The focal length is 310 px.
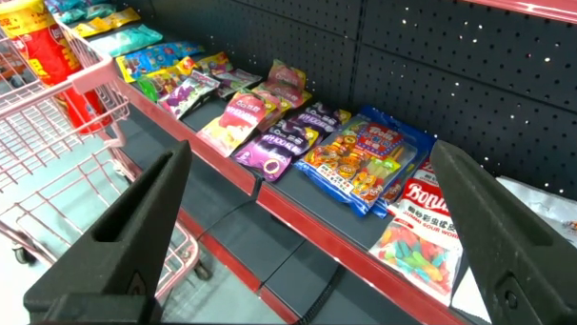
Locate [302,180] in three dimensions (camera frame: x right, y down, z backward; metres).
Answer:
(0.026, 0.034, -0.586)

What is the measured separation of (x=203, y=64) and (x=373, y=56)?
0.499 m

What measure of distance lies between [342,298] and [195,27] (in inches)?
35.94

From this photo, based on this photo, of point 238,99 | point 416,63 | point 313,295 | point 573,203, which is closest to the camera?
point 573,203

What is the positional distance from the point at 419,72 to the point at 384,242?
1.047ft

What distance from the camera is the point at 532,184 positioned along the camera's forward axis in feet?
1.840

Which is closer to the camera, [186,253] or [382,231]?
[382,231]

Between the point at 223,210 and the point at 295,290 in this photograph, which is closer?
the point at 295,290

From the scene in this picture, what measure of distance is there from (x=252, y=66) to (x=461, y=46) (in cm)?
55.3

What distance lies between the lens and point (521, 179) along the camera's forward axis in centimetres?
56.9

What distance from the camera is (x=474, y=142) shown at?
1.916ft

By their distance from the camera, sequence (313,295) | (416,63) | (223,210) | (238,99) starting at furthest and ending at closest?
(223,210) > (313,295) > (238,99) > (416,63)

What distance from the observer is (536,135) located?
51.3 centimetres

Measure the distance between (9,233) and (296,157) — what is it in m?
0.808

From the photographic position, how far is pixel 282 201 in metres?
0.565

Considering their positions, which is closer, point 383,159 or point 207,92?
point 383,159

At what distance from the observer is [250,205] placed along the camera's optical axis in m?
1.034

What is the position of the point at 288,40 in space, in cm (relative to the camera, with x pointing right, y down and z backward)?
(0.2, -29.2, -75.5)

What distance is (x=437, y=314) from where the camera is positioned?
1.440 feet

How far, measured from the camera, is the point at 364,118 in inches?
25.88

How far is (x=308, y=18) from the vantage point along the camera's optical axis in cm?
68.2

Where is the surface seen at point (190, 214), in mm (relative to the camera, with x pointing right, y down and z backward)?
(-317, 172, -1025)

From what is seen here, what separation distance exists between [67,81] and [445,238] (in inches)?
23.59
